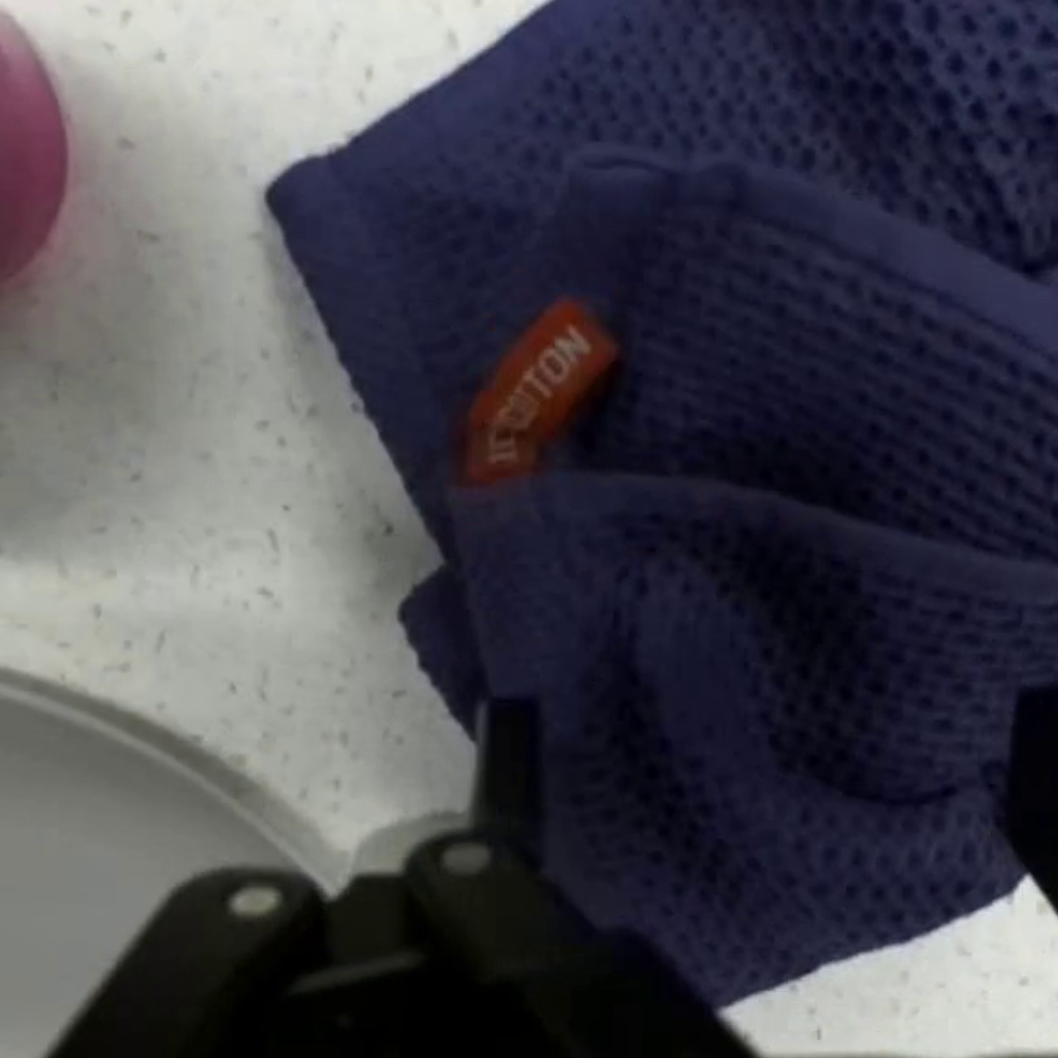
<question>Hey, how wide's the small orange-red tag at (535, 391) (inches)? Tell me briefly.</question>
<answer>The physical width of the small orange-red tag at (535, 391) comes out to 0.6 inches.</answer>
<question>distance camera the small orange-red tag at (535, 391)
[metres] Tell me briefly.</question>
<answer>The range from the camera to the small orange-red tag at (535, 391) is 0.204 metres.</answer>
